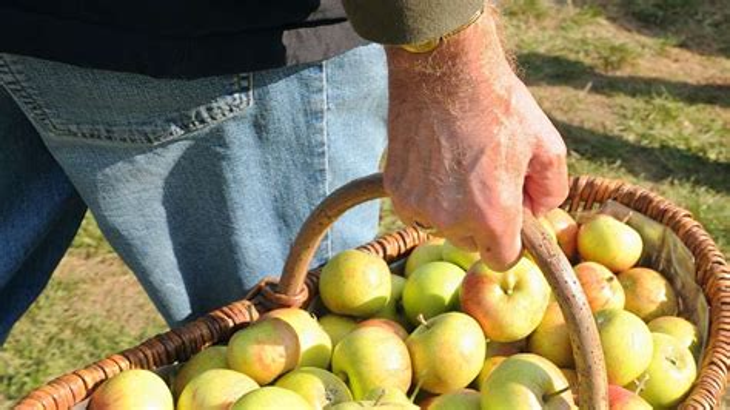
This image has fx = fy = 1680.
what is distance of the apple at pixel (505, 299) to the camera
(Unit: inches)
approximately 53.1 inches

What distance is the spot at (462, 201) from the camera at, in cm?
approximately 112.8 centimetres

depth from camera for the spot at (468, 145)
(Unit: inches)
approximately 44.1 inches

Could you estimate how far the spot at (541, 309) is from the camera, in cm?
approximately 136.5 centimetres

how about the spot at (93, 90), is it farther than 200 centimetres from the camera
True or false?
false

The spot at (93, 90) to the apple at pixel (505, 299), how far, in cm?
approximately 36.7 centimetres

